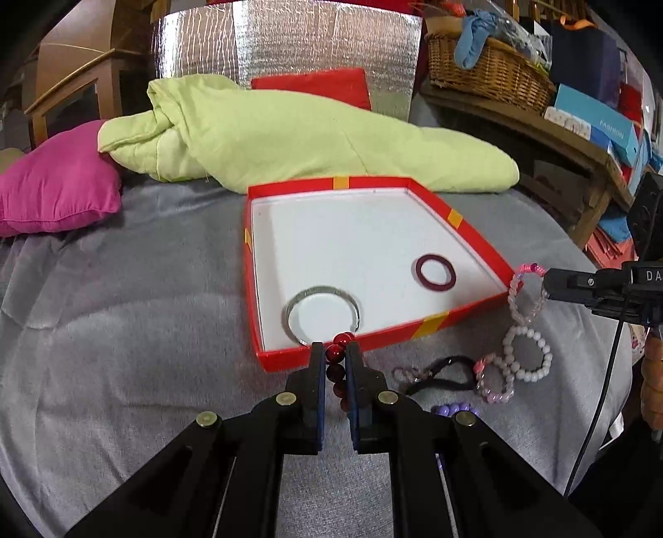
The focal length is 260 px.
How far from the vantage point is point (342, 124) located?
0.352 m

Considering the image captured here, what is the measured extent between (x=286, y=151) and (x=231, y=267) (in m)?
0.209

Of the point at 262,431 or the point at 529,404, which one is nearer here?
the point at 262,431

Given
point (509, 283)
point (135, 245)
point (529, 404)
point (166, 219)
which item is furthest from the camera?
point (166, 219)

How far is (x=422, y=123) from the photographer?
928mm

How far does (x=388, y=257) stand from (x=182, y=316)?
217mm

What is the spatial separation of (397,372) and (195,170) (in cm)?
39.0

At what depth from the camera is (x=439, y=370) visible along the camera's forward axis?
0.178m

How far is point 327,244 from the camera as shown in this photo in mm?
283

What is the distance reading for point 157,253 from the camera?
0.270 m

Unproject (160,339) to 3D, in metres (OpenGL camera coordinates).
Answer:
(-0.150, -0.049, -0.183)

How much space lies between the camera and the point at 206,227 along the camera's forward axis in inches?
12.26

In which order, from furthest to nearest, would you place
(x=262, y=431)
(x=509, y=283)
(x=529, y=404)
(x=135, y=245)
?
(x=135, y=245) > (x=509, y=283) > (x=529, y=404) > (x=262, y=431)

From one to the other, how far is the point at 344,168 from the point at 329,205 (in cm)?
8.9

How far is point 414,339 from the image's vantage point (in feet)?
0.662

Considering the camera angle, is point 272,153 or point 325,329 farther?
point 272,153

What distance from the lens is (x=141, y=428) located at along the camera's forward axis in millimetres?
126

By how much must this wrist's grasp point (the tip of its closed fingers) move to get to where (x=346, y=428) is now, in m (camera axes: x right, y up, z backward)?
(0.010, -0.061, -0.019)

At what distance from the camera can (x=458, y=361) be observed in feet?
0.606

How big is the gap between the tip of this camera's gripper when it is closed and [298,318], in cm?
8.5

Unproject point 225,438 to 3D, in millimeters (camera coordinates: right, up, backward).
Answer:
(-33, -49, -65)

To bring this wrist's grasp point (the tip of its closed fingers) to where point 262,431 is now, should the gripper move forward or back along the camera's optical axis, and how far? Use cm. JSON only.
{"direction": "back", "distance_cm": 6.7}

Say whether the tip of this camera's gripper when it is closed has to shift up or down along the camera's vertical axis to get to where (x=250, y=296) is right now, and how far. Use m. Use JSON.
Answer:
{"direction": "up", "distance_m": 0.025}

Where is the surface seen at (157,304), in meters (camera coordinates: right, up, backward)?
(-0.173, -0.020, -0.210)

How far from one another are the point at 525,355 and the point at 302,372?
219 mm

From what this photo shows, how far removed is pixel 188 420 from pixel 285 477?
0.253ft

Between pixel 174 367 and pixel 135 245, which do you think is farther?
pixel 135 245
